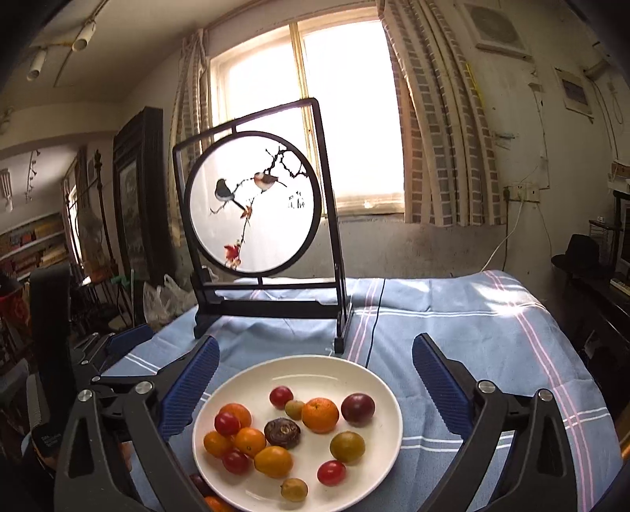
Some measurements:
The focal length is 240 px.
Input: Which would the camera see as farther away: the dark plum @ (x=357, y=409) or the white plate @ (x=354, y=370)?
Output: the white plate
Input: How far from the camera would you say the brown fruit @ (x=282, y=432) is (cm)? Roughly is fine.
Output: 23 cm
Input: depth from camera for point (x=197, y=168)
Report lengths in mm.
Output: 436 mm
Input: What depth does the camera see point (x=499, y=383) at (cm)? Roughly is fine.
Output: 25 cm
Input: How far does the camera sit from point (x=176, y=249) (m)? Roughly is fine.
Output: 1.50 m
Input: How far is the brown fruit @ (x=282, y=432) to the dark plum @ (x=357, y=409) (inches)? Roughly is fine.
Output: 4 in
